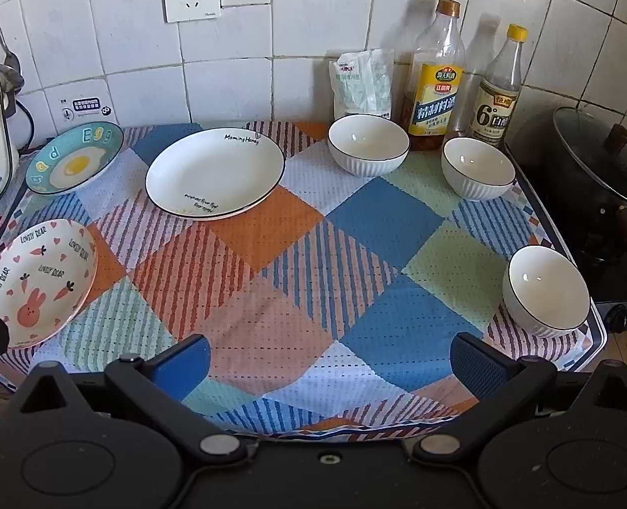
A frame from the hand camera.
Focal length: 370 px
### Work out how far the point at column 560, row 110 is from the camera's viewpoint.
around 52.4 cm

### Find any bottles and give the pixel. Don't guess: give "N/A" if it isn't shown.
column 434, row 96

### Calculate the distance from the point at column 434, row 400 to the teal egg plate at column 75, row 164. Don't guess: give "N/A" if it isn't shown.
around 65.0 cm

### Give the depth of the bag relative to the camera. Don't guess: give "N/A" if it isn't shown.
around 52.0 cm

